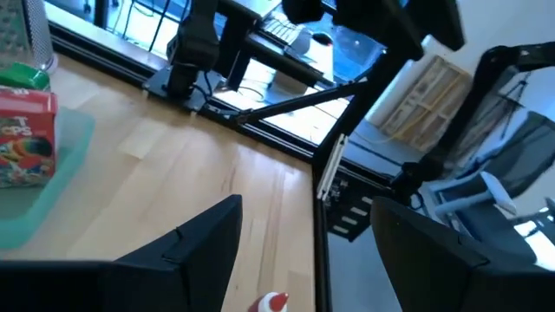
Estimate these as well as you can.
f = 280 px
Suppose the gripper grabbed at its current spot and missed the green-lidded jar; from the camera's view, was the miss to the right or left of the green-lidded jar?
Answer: right
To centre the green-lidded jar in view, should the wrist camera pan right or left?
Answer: left
